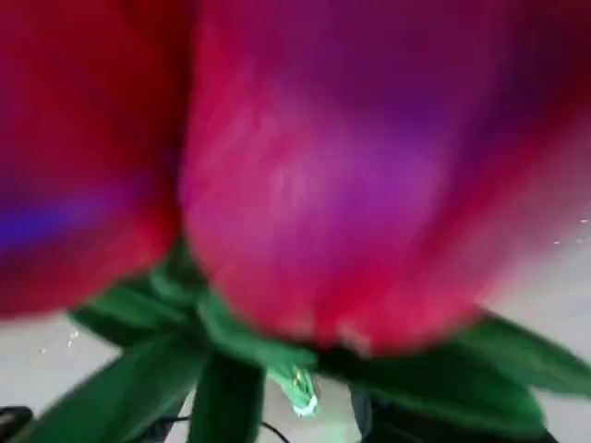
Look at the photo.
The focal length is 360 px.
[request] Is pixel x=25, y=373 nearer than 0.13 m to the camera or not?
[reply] No
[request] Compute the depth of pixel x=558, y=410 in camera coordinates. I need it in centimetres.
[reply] 31.7 cm
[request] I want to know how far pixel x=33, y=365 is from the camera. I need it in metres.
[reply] 0.222 m
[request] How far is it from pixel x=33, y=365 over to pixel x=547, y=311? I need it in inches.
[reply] 12.1 in
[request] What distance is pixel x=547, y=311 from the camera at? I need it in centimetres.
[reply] 19.8 cm
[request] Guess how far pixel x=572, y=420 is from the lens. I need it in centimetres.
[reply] 33.3 cm
